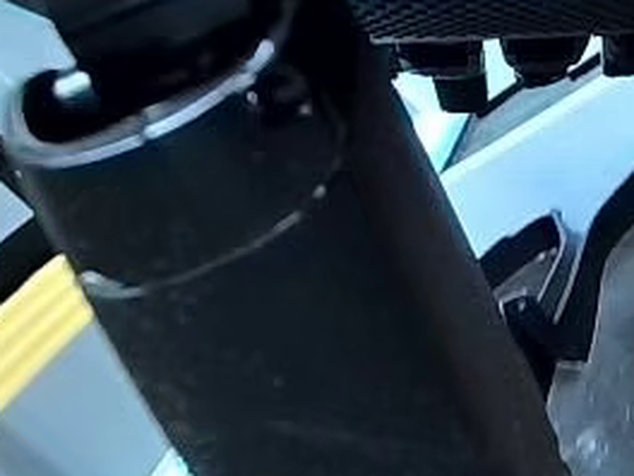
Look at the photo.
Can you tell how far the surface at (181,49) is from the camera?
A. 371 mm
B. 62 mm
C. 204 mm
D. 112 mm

B

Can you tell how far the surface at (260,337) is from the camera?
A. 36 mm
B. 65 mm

B

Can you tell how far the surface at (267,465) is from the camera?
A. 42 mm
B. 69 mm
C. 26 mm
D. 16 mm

B

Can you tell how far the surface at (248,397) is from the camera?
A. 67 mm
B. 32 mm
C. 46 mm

A

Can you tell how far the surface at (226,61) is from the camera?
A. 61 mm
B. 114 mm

A

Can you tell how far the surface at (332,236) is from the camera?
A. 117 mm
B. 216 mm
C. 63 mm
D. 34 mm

C

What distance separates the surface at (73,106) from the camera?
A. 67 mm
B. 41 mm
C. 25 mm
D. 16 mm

A

